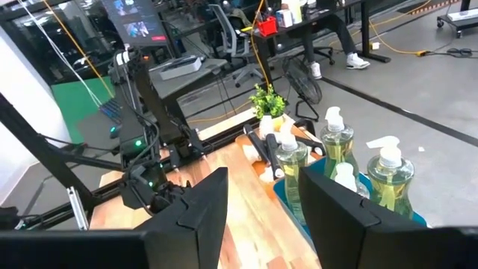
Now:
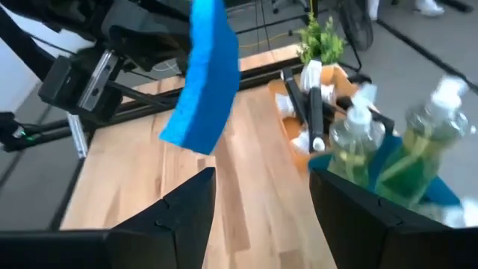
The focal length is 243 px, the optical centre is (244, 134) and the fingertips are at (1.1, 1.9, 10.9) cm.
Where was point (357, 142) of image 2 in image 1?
[291, 155]
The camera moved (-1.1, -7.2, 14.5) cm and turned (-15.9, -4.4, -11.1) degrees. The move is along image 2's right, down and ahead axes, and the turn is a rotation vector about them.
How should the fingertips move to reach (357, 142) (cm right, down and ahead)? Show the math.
Same point in image 1: (291, 155)
Lens distortion: small
Corrected for the turn = (291, 155) rotated by (15.9, 4.4, 11.1) degrees = (313, 98)
Disparity in x = 313 - 357 = -44 px
Pixels from centre = 313 - 244 = 69 px
Depth = (focal length * move right - pixels from centre * move ahead) / disparity = (243 * (-1.1) - 69 * 14.5) / (-44) = (-267.3 - 1000.5) / (-44) = -1267.8 / (-44) = 28.8 cm
Right of the camera ~ 13.6 cm
Down from the camera ~ 0.9 cm
From the fingertips = (right, down, depth) - fingertips = (13.6, 0.9, 28.8) - (1.1, 1.9, 10.9) = (12.5, -1.0, 17.9) cm
Would closing now pinch that exact spot? no
